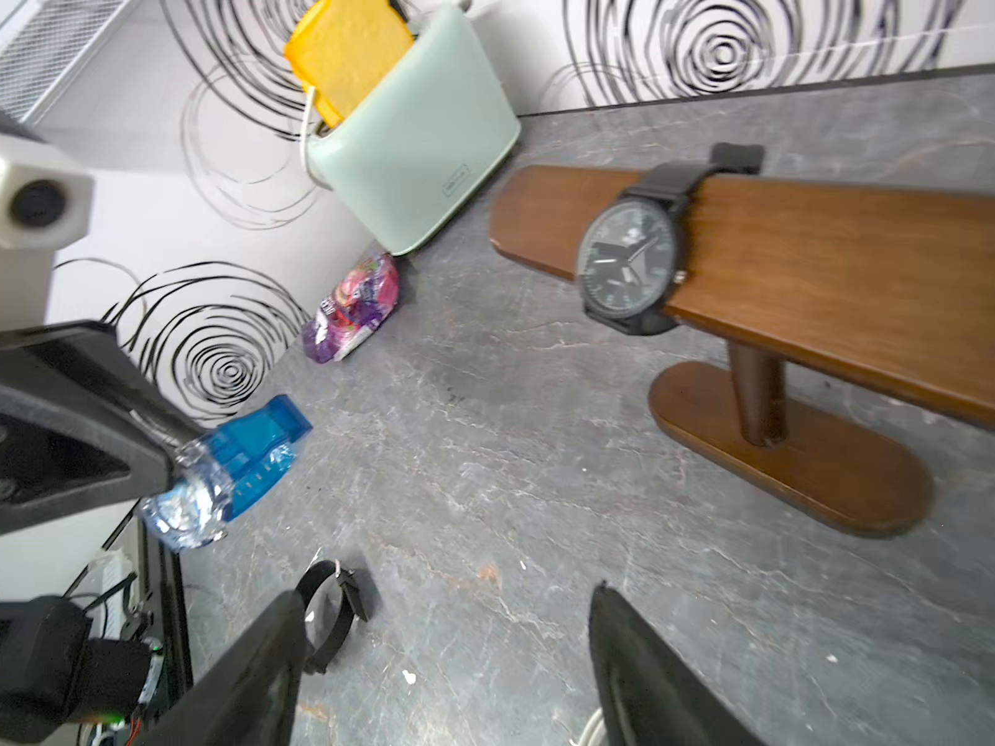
Prompt: For pointing straight at the black watch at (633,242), is the needed shift up or down in the camera frame?
Response: It's up.

Prompt: For the black watch, what's the left/right correction for the gripper? Use millimetres.
Response: My estimate is 65 millimeters right.

Prompt: Report the horizontal and vertical correction that brings the gripper in line with the dark brown wooden stand at (894,288). Use millimetres.
Response: Move 110 millimeters right and 59 millimeters up.

Prompt: How far forward must the end effector still travel before its fingertips come level with the dark brown wooden stand at (894,288)? Use millimetres.
Response: 39 millimeters ahead.

Prompt: would 70 millimeters of forward travel leave the gripper short of the black watch
True or false?
Response: true

